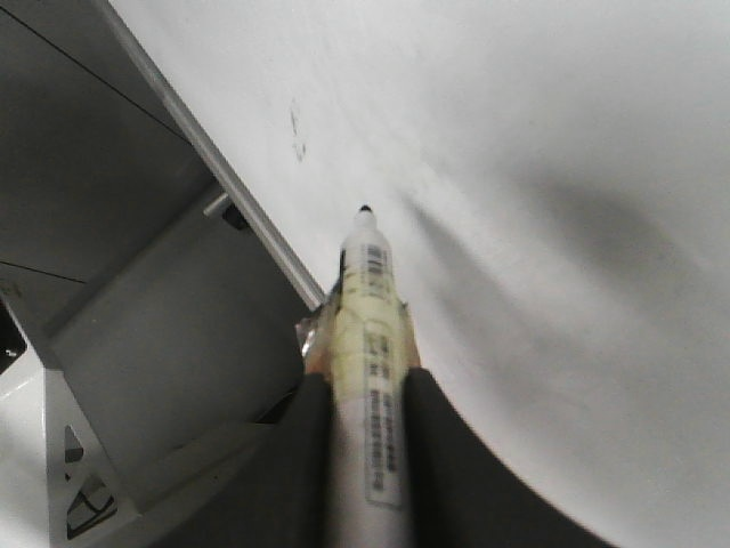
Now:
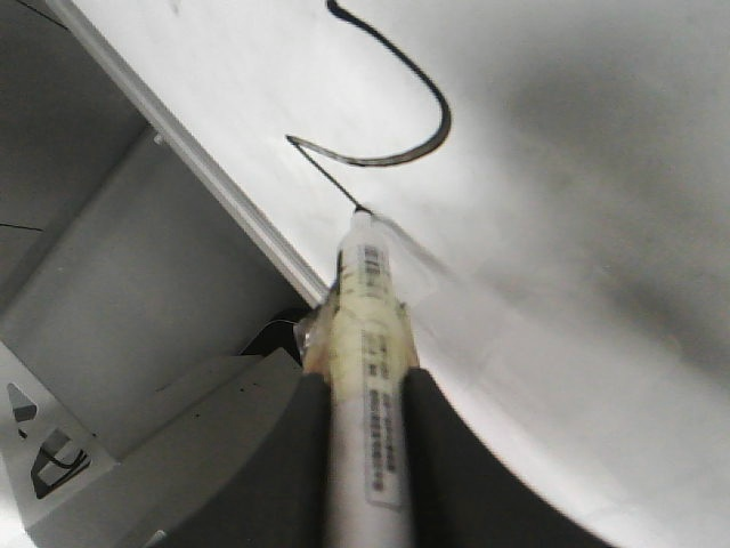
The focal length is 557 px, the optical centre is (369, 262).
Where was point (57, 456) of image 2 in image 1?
[90, 499]
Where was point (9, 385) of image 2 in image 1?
[67, 427]
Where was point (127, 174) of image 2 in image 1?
[171, 238]
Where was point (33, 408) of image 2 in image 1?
[80, 451]
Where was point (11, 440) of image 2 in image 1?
[57, 480]
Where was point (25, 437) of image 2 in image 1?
[68, 479]
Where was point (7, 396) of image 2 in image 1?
[63, 437]
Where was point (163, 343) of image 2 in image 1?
[181, 402]
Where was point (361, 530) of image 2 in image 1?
moved
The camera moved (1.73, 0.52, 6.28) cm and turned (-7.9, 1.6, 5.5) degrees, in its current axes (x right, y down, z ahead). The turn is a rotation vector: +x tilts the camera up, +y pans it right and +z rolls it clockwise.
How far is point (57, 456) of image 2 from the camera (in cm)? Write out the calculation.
In image 1: (90, 499)
Lens distortion: small
Corrected for the turn = (90, 499) rotated by (7.9, -1.6, -5.5) degrees = (105, 440)
Disparity in x = 105 - 57 = 48 px
Pixels from centre = 105 - 369 = -264 px
Depth = (focal length · move right - pixels from centre · move ahead) / disparity = (557 · 1.73 - (-264) · 6.28) / 48 = (963.61 - (-1657.92)) / 48 = 2621.53 / 48 = 54.6 cm
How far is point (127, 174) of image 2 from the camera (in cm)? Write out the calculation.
In image 1: (171, 238)
Lens distortion: small
Corrected for the turn = (171, 238) rotated by (7.9, -1.6, -5.5) degrees = (145, 180)
Disparity in x = 145 - 127 = 18 px
Pixels from centre = 145 - 369 = -224 px
Depth = (focal length · move right - pixels from centre · move ahead) / disparity = (557 · 1.73 - (-224) · 6.28) / 18 = (963.61 - (-1406.72)) / 18 = 2370.33 / 18 = 131.7 cm
